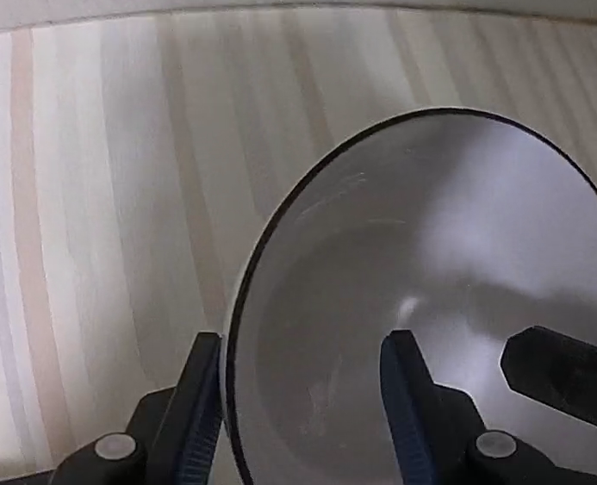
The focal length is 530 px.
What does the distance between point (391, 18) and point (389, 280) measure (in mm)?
280

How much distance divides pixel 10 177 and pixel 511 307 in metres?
0.262

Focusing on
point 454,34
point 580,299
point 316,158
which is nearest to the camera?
point 580,299

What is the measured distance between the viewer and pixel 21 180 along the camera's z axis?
0.882ft

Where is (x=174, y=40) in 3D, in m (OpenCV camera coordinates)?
(-0.080, -0.129, 0.316)

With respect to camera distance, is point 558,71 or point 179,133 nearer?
point 179,133

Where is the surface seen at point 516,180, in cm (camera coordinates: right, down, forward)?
(6.2, -1.7, 14.1)

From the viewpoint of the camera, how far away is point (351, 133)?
1.093 feet

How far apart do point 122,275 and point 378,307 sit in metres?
0.164

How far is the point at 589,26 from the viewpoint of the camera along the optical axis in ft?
1.471

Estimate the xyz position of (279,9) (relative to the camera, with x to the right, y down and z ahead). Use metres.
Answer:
(-0.013, -0.162, 0.344)

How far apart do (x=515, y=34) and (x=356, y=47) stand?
0.164 meters

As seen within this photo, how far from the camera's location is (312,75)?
337mm

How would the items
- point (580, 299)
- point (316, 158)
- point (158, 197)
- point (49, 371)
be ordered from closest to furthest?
point (580, 299) → point (49, 371) → point (158, 197) → point (316, 158)

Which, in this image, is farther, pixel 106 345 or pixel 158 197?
pixel 158 197

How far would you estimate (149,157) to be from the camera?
0.962ft

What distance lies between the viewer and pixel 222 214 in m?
0.297

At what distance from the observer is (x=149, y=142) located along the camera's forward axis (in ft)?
0.969

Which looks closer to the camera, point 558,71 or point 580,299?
point 580,299

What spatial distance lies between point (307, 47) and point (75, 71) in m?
0.154

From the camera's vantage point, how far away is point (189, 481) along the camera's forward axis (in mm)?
81

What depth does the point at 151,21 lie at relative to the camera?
0.315 m

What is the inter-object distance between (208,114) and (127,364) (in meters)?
0.154
